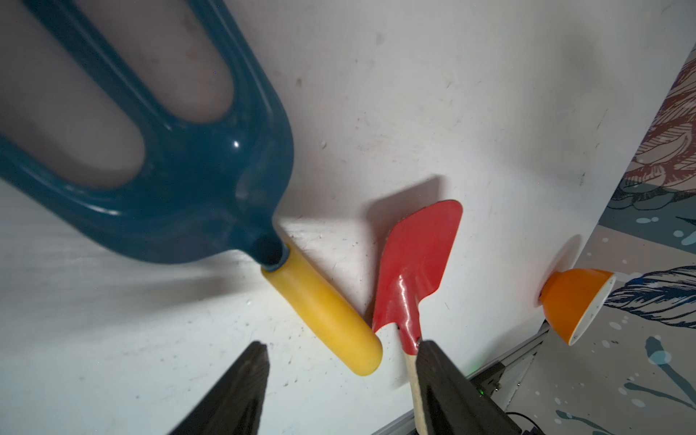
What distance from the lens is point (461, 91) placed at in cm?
13.8

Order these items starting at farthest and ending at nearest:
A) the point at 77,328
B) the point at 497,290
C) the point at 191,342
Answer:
the point at 497,290, the point at 191,342, the point at 77,328

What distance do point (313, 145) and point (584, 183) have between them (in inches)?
15.13

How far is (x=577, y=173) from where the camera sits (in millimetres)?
286

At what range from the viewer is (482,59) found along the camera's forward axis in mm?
138

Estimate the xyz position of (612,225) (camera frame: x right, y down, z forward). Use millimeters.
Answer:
(519, 23, 470)

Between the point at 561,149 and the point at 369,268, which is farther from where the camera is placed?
the point at 561,149

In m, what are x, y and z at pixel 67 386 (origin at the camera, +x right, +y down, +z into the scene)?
(-0.101, 0.060, 0.089)

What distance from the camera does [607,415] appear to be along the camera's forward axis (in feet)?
1.531

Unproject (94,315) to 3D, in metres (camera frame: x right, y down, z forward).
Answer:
(-0.088, 0.034, 0.086)

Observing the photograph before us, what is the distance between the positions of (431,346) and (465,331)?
0.235 m

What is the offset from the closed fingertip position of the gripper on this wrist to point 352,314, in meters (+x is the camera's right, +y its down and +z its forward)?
(0.005, 0.001, 0.038)

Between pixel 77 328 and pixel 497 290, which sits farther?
pixel 497 290

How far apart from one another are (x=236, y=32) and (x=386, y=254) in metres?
0.107

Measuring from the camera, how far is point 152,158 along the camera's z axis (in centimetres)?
7.5

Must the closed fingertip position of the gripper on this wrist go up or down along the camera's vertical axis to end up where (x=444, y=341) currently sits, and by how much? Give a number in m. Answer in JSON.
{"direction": "down", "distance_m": 0.077}

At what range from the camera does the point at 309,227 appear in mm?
119

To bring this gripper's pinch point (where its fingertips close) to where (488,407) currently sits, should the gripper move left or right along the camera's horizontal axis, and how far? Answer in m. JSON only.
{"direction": "right", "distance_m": 0.037}

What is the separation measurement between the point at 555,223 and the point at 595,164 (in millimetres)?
88

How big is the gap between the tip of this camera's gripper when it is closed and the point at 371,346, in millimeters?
58

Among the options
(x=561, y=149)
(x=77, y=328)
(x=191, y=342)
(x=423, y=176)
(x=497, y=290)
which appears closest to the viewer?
(x=77, y=328)

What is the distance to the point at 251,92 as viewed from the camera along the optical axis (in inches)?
3.22

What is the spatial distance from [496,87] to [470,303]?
0.649 ft

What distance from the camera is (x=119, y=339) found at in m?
0.093

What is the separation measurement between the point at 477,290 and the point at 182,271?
0.261m

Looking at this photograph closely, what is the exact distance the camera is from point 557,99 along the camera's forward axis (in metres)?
0.200

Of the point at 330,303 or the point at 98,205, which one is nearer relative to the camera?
the point at 98,205
